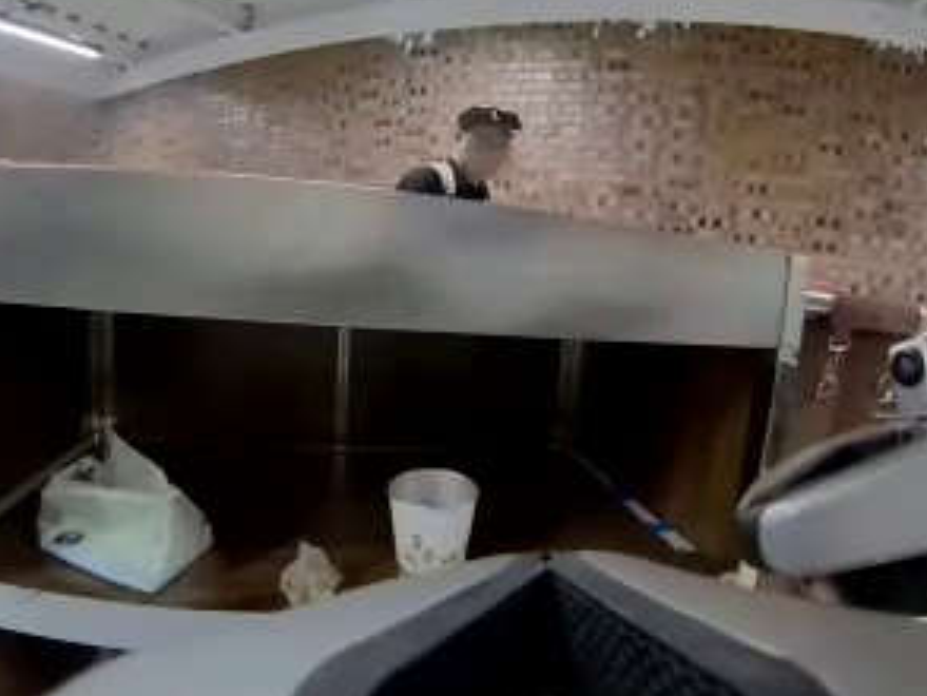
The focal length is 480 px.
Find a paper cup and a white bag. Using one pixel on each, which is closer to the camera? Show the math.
Paper cup: at (431, 517), depth ≈ 35.0 cm
White bag: at (131, 529), depth ≈ 30.2 cm
Comparison: 30.2 < 35.0
Closer to the camera: white bag
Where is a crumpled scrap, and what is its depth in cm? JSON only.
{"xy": [311, 574], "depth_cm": 34.2}
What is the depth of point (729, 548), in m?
0.427
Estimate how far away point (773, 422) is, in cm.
38.3
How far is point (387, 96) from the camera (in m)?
2.460
